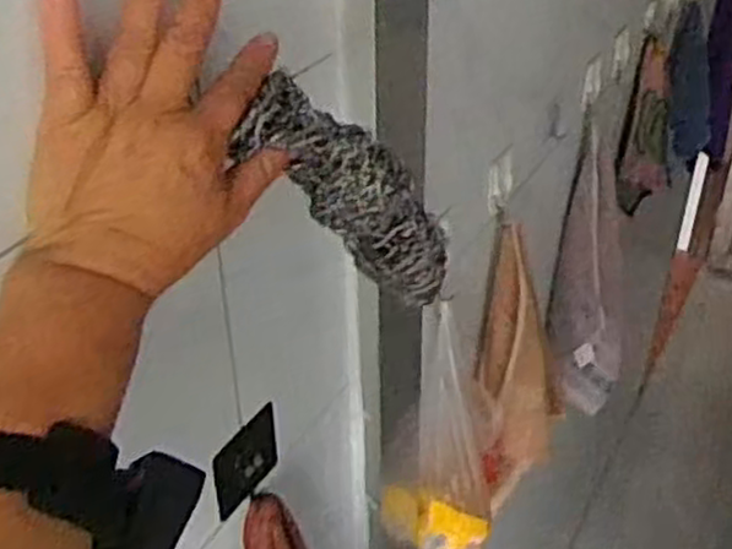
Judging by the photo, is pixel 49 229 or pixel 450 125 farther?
pixel 450 125

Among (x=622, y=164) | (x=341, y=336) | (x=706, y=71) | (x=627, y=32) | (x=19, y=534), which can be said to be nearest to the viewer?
(x=19, y=534)

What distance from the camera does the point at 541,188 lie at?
1.22 metres

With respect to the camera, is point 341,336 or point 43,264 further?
point 341,336

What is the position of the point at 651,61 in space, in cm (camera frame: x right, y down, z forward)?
(45.9, -34.4, 141.9)

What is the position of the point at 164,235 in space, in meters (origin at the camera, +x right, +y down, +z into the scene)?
(-0.088, -0.018, 0.431)

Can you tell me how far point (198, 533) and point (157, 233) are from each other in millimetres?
297

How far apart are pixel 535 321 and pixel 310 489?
0.38 m

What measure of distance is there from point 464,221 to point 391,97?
0.987 ft

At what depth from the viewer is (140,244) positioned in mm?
426

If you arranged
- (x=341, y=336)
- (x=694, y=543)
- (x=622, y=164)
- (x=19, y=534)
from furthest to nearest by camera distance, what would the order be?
1. (x=694, y=543)
2. (x=622, y=164)
3. (x=341, y=336)
4. (x=19, y=534)

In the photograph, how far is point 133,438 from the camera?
1.734 ft

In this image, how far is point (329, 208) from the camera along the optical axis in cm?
46.7

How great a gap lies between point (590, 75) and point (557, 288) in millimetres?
323

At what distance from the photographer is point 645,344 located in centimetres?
272.1

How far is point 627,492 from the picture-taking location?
2450mm

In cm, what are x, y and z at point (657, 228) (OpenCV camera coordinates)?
(81.4, -12.8, 247.0)

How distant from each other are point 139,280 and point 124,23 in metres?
0.11

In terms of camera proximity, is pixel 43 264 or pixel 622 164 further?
pixel 622 164

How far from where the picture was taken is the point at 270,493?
2.336 feet

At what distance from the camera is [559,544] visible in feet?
7.68

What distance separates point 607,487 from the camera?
7.944 ft

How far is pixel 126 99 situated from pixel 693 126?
154.3 centimetres
